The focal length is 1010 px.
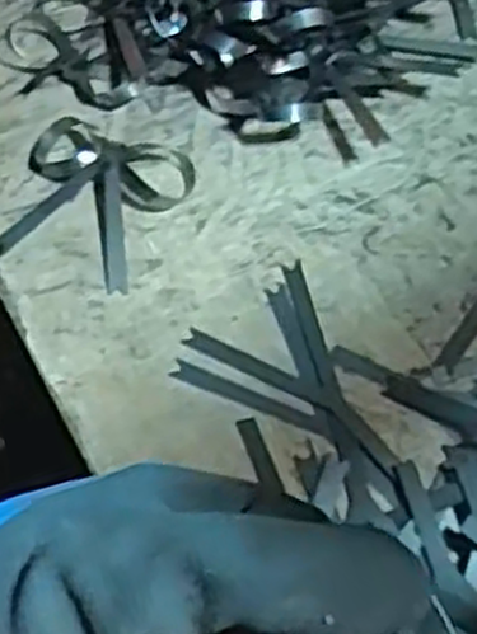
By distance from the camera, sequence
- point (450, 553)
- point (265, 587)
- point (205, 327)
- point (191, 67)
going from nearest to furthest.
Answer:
1. point (265, 587)
2. point (450, 553)
3. point (205, 327)
4. point (191, 67)

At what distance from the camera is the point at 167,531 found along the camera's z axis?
0.789 feet

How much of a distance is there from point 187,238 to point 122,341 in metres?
0.067

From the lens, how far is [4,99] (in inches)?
22.36

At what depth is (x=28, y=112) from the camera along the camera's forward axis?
56.3cm

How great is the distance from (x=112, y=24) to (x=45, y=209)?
134 millimetres

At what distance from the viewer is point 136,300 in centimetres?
50.9

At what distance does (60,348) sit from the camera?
49.8 cm

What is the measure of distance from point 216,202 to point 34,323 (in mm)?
116

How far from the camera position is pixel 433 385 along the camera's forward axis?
0.492 meters

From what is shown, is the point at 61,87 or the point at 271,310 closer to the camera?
the point at 271,310

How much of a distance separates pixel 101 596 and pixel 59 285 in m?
0.299

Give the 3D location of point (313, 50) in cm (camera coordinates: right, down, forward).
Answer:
(4.3, -15.0, 55.8)

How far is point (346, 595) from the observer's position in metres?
0.240

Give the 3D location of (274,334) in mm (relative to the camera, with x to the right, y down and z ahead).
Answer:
(17, 8, 504)

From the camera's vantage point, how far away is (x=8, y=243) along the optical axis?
518 millimetres

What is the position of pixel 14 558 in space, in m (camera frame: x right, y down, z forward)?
(-0.052, 0.055, 0.240)

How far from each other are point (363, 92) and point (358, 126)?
0.022 meters

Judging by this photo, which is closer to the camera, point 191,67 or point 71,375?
point 71,375

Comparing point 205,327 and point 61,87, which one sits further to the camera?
point 61,87

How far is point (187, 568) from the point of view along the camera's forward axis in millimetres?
233

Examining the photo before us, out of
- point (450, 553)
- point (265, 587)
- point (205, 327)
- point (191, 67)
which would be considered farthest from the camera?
point (191, 67)
